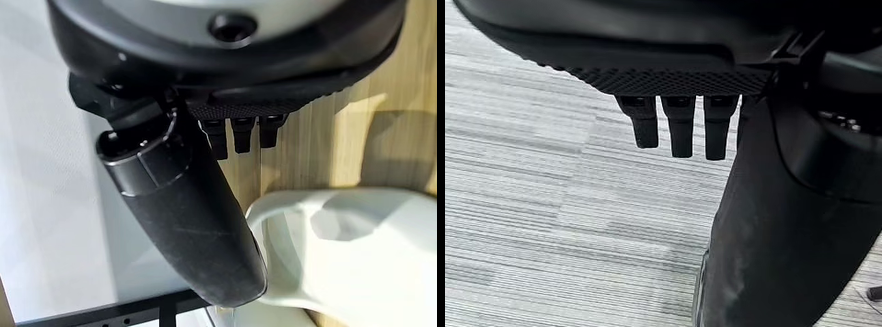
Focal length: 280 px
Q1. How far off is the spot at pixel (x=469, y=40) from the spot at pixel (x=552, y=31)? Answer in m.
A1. 0.914 m.

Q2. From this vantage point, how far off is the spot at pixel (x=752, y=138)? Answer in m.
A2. 0.067 m.

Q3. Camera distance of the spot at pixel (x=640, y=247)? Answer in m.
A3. 0.549 m.

